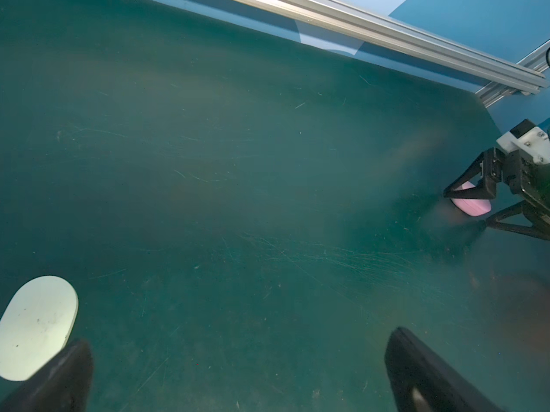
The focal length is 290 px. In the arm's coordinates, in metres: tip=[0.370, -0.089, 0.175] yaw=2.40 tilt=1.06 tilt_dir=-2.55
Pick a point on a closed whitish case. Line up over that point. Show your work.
Closed whitish case: at (33, 327)
Going straight down, the gripper lands at: (152, 355)
Offset right in the picture ~ -0.081 m
Offset up in the picture ~ 0.013 m
Picture right, in the arm's axes = (cos(yaw), sin(yaw)) = (cos(2.40), sin(2.40)) = (-0.737, 0.675)
Picture up, in the arm's axes = (-sin(yaw), cos(yaw)) = (-0.675, -0.737)
Move = offset right * picture right + offset up * picture up = -0.081 * (-0.737, 0.675) + 0.013 * (-0.675, -0.737) = (0.051, -0.064) m
Target = tip + move = (0.370, -0.089) + (0.051, -0.064) = (0.421, -0.153) m
Length of the move = sqrt(0.051**2 + (-0.064)**2) = 0.082 m
Already lined up (within 0.02 m)? 0.082 >= 0.02, so no
